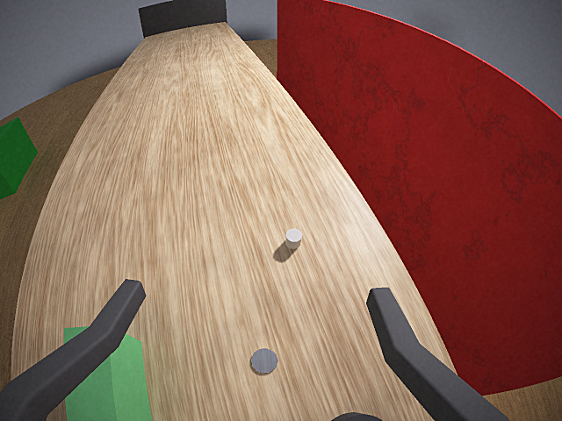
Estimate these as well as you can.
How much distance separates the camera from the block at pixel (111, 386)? Roughly 12.6 cm.
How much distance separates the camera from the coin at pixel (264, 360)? Roughly 20.1 cm.
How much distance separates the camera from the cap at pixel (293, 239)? Roughly 27.0 cm.
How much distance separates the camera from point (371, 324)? Roughly 22.4 cm.
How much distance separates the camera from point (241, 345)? Roughly 21.1 cm.
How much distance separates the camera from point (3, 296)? Roughly 84.5 cm.
